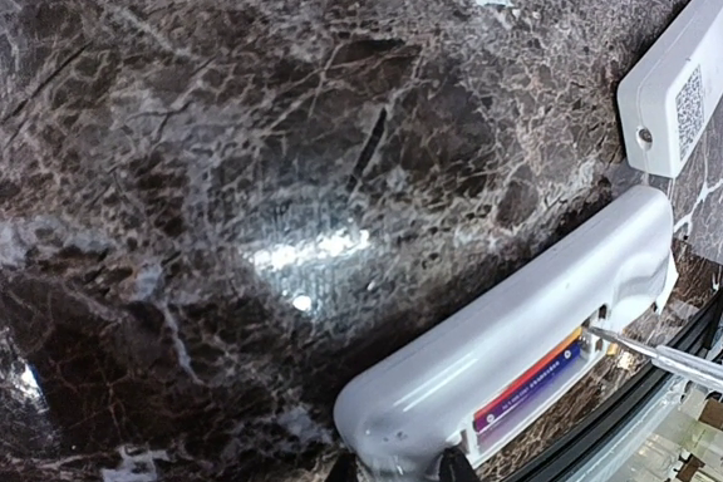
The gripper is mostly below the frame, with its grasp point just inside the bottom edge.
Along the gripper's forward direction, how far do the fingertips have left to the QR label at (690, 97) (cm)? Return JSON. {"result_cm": 6.5}
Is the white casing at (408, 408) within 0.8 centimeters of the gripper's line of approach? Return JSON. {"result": false}
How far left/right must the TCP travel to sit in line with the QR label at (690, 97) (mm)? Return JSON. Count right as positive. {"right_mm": 100}
